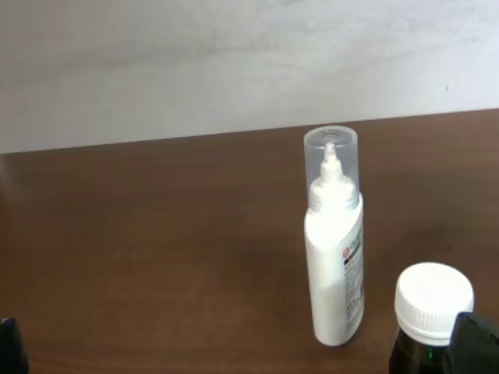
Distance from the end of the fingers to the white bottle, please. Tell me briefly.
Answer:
It measures 6.3 inches.
